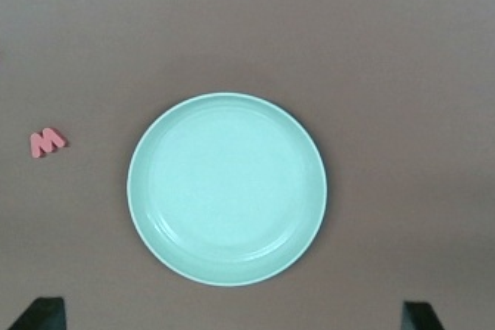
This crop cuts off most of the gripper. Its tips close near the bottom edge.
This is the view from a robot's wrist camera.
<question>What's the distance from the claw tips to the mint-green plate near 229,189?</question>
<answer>42.4 cm</answer>
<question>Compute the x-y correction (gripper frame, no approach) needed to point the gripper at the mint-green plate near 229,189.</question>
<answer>3.3 cm left, then 7.3 cm down</answer>
